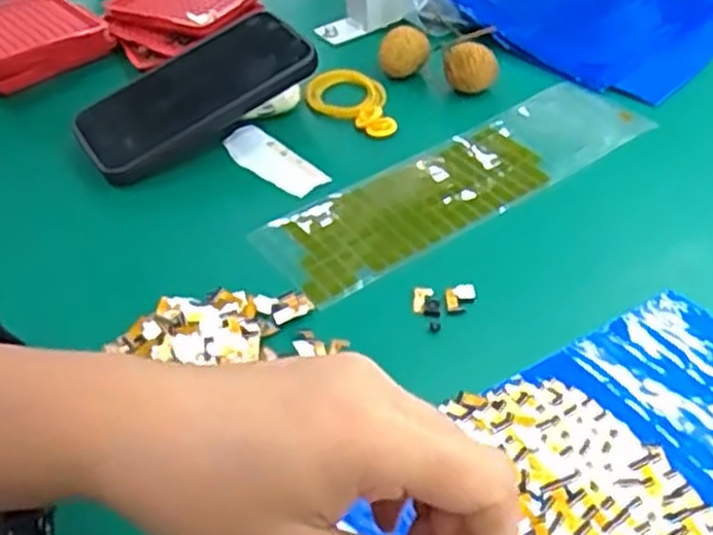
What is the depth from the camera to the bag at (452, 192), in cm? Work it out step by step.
Opposite edges: (280, 272), (624, 107)
Actual size across the view ≈ 23.4 cm
Apparent size = √((624 - 280)² + (272 - 107)²) = 382 px
Focal length ≈ 810 px
Distance from the camera = focal length · actual size / apparent size = 810 · 23.4 / 382 = 49.6 cm
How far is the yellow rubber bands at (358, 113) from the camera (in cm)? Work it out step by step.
Opposite edges: (305, 85), (397, 127)
Actual size across the view ≈ 6.9 cm
Apparent size = √((397 - 305)² + (127 - 85)²) = 101 px
Distance from the camera = focal length · actual size / apparent size = 810 · 6.9 / 101 = 55.3 cm
